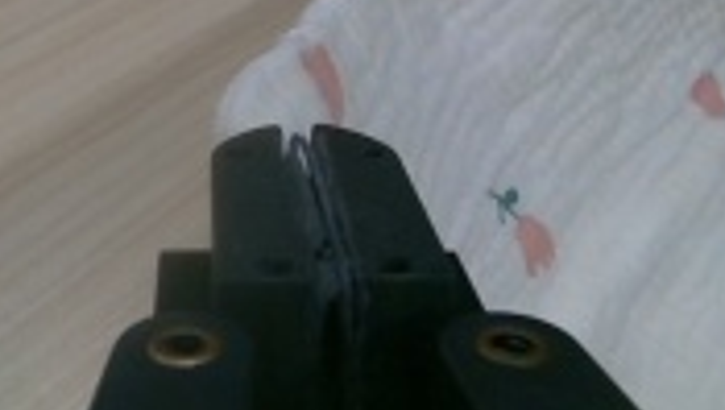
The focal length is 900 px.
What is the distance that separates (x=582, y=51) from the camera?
10.20 inches

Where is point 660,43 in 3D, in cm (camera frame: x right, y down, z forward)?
(8.8, -4.9, 28.5)

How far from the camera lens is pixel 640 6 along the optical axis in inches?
10.88

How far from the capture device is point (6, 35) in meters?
0.230

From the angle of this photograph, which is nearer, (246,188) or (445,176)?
(246,188)

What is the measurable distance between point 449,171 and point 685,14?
11.8cm

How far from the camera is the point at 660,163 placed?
274 mm

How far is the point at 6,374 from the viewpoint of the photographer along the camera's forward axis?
6.89 inches

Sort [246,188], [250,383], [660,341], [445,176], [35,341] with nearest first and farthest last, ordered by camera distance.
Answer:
[250,383] → [246,188] → [35,341] → [445,176] → [660,341]

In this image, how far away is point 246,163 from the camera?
3.90 inches

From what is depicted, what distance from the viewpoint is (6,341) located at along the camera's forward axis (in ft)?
0.587

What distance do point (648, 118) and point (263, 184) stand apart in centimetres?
20.7

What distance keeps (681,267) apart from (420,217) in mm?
184

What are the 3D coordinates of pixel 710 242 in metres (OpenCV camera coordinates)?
(0.093, 0.010, 0.265)

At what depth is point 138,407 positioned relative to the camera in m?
0.064

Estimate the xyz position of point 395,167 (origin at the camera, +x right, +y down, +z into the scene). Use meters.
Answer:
(0.003, -0.004, 0.100)

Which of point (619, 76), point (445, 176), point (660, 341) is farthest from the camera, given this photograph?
point (619, 76)

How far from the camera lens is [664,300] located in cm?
24.6

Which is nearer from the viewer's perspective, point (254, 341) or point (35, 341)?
point (254, 341)

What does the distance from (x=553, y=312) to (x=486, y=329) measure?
0.513ft

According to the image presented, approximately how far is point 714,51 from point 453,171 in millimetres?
130

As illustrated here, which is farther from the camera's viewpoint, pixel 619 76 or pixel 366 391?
pixel 619 76

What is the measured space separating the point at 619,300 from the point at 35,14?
0.171 m
